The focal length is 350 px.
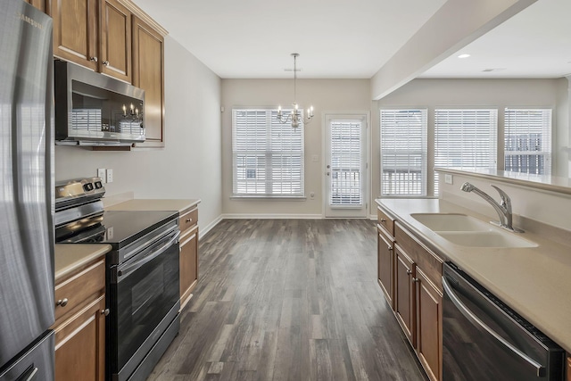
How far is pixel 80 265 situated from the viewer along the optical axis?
1417 millimetres

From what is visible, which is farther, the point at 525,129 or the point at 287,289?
the point at 525,129

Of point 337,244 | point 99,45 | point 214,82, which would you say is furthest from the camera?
point 214,82

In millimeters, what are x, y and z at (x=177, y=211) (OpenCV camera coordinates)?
(-758, 151, 2500)

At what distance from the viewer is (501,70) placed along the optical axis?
19.8 ft

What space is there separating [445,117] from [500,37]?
2.41 metres

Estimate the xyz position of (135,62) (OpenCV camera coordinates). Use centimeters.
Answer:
(-115, -99, 272)

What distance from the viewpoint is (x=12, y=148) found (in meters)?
0.94

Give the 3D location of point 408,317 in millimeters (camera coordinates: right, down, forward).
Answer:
(762, 787, 2203)

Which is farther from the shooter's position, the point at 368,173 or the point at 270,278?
the point at 368,173

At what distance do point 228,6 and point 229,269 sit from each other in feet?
8.93

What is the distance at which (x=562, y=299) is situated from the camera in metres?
1.04

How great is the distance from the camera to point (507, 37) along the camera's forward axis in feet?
14.5

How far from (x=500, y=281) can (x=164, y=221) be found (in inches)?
71.5

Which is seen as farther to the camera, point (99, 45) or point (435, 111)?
point (435, 111)

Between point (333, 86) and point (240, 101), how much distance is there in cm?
180

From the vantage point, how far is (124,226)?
6.68 ft

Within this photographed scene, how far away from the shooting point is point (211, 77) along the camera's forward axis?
616cm

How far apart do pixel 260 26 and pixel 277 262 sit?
2.71 metres

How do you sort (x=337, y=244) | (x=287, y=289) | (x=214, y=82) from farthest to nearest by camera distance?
(x=214, y=82), (x=337, y=244), (x=287, y=289)

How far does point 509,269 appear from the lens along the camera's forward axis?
1.29 meters

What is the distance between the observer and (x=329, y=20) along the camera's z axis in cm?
383

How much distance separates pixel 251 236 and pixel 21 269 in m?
4.56
